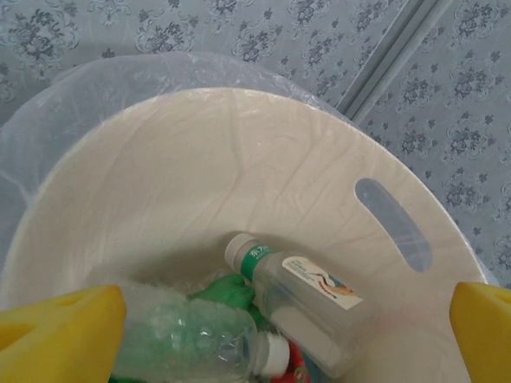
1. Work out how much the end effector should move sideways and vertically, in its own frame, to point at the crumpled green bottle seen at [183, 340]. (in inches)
2.9 in left and 5.7 in down
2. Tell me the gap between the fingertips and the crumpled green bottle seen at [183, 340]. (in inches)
7.5 in
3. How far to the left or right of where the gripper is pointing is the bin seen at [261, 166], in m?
0.022 m left
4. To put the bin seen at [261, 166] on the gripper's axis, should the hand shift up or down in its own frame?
down
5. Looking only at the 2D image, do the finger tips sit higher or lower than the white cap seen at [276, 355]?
higher
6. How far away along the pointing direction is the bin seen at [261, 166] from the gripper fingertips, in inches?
8.2 in
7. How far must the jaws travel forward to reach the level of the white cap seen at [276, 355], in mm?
116 mm
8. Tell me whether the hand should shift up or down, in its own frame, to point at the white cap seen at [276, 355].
down
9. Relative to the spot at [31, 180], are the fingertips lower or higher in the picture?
lower
